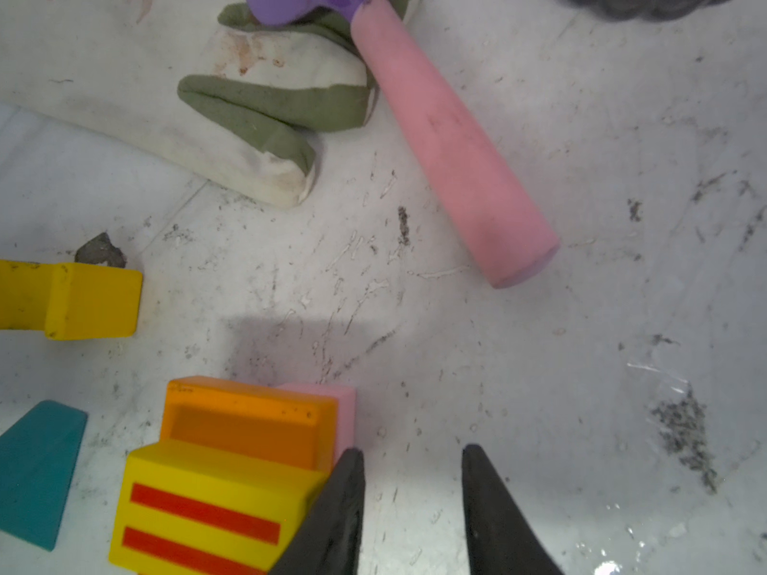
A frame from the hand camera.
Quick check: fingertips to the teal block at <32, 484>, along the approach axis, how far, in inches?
1.0
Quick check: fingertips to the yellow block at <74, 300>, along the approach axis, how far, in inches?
2.0
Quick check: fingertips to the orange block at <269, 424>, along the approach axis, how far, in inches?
0.4
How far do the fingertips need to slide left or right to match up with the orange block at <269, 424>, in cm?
left: 4.3
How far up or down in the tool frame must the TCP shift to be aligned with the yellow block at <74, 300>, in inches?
up: 0.9
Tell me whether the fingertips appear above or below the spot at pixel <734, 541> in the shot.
Above.
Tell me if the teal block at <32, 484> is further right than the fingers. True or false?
False.
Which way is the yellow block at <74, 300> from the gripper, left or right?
left
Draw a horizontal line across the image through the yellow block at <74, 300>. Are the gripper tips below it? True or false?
True.
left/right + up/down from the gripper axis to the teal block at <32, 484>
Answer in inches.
left: 6.1 / down: 1.8
